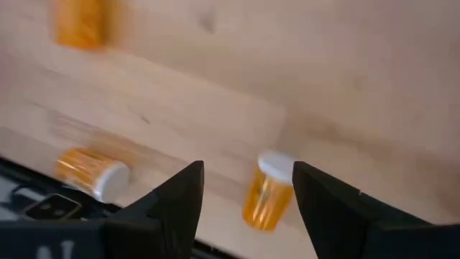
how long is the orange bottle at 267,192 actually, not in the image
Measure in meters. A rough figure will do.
0.08 m

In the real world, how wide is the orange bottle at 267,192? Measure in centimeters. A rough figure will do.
4 cm

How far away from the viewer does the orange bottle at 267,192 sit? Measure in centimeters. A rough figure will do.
22 cm

